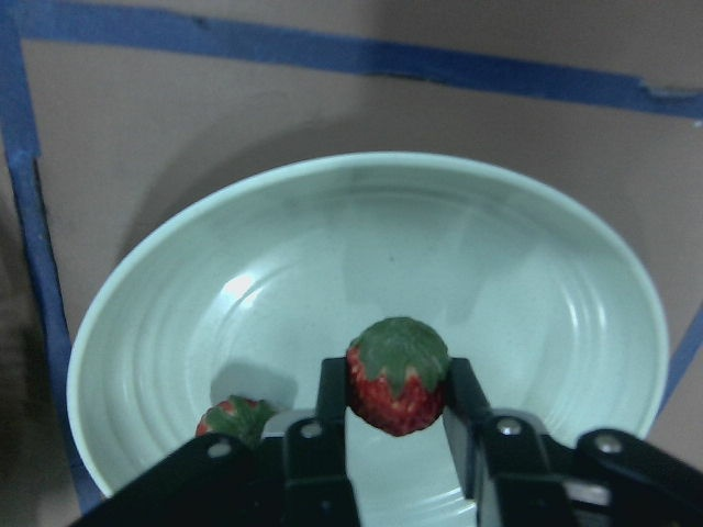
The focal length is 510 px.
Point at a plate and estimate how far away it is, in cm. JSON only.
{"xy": [255, 286], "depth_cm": 16.1}
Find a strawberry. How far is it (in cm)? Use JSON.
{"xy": [399, 357], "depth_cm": 14.0}
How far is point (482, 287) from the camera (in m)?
0.17
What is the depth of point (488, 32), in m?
0.14
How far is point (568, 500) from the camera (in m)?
0.08
